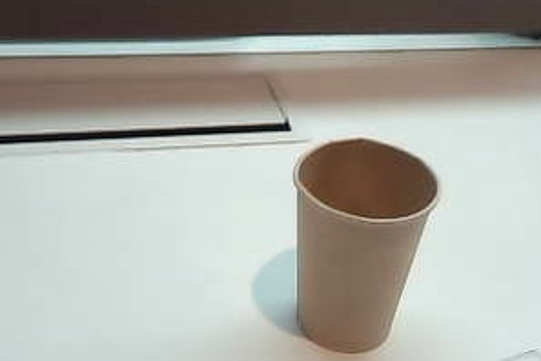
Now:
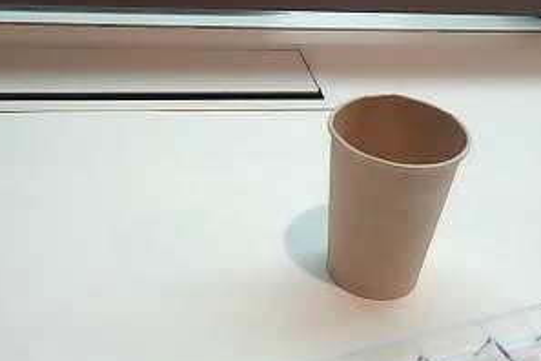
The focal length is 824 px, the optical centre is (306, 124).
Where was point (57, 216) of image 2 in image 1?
[14, 274]
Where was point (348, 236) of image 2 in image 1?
[317, 291]
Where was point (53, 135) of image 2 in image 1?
[10, 183]
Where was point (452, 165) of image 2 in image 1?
[422, 216]
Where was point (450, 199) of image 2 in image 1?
[422, 237]
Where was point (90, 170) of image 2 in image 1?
[48, 220]
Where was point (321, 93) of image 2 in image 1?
[290, 126]
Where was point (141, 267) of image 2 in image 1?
[102, 328]
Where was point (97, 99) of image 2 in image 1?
[56, 140]
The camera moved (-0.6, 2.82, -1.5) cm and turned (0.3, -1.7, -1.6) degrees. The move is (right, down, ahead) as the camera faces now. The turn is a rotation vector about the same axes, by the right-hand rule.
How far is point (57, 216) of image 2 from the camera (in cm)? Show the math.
In image 1: (14, 274)
Lens distortion: small
Without the rotation = (14, 274) rotated by (-0.3, 1.7, 1.6) degrees = (37, 269)
Disparity in y = 269 − 216 = 53 px
Pixels from centre = 269 − 124 = 145 px
Depth = (focal length × move down − pixels from centre × move ahead) ÷ disparity = (824 × 2.82 − 145 × (-1.5)) ÷ 53 = (2323.68 − (-217.5)) ÷ 53 = 2541.18 ÷ 53 = 47.9 cm
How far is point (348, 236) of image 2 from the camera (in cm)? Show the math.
In image 1: (317, 291)
Lens distortion: small
Without the rotation = (317, 291) rotated by (-0.3, 1.7, 1.6) degrees = (337, 296)
Disparity in y = 296 − 236 = 60 px
Pixels from centre = 296 − 124 = 172 px
Depth = (focal length × move down − pixels from centre × move ahead) ÷ disparity = (824 × 2.82 − 172 × (-1.5)) ÷ 60 = (2323.68 − (-258)) ÷ 60 = 2581.68 ÷ 60 = 43.0 cm
